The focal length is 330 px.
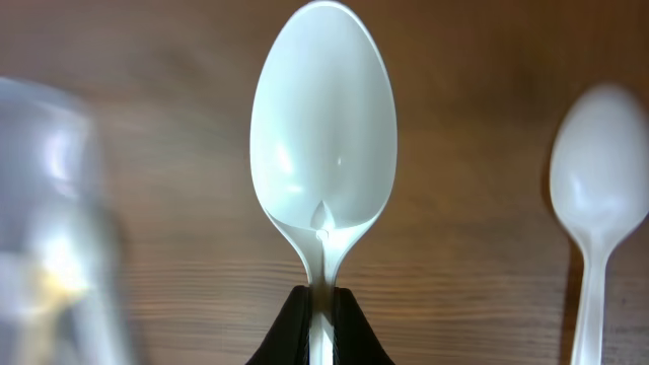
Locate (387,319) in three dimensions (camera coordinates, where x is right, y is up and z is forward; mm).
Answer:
(33, -68, 162)

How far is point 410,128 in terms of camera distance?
0.143 metres

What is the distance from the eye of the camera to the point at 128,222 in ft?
0.618

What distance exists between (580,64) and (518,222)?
6.6cm

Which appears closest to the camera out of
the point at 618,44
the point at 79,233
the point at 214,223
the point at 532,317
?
the point at 618,44

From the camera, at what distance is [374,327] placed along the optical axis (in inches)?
6.46

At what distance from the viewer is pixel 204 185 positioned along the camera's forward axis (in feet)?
0.566

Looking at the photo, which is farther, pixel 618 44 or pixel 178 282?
pixel 178 282

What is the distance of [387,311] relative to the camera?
0.528ft

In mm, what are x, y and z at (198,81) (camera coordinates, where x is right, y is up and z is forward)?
(-61, 49, 163)

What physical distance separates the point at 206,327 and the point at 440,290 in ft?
0.432

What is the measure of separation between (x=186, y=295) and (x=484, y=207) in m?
0.164

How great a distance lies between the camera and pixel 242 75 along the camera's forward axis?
0.157m

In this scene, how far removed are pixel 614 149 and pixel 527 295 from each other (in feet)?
0.227

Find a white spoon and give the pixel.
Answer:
(321, 133)

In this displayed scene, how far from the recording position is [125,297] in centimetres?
19.9

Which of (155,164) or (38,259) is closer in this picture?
(155,164)

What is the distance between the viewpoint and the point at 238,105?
16.0 centimetres
